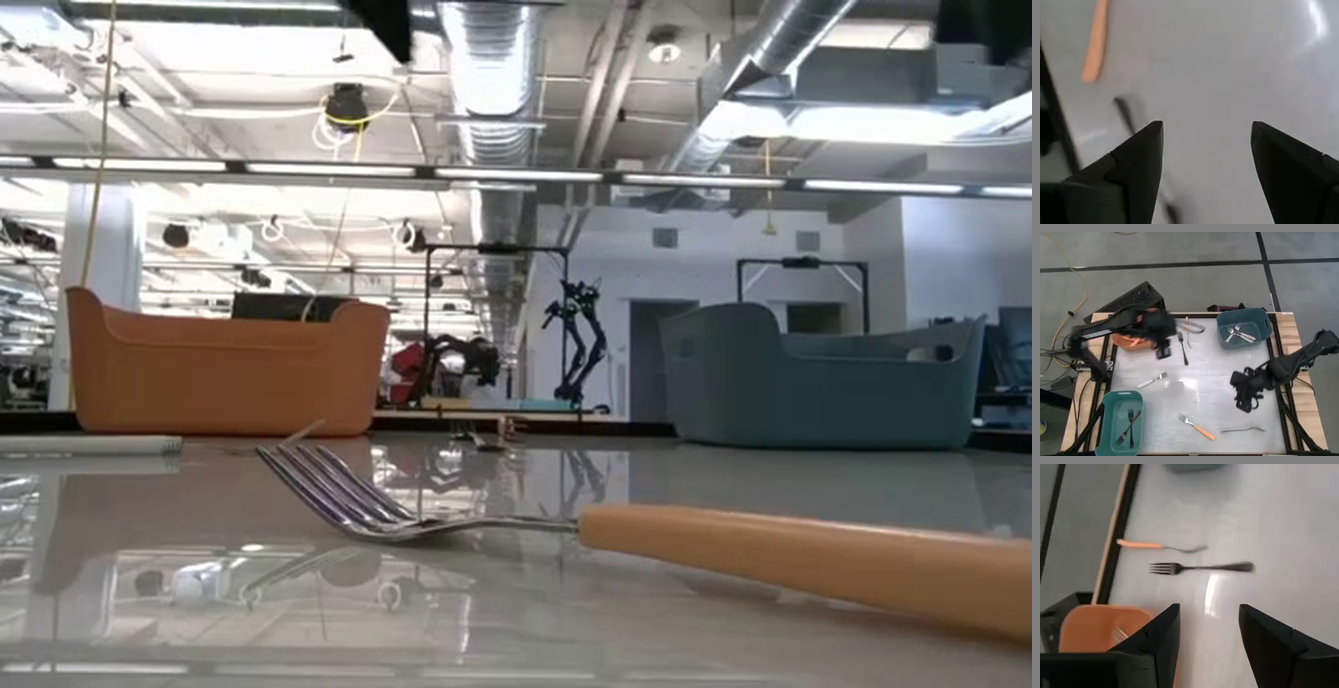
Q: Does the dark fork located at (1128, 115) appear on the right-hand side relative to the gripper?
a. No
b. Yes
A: a
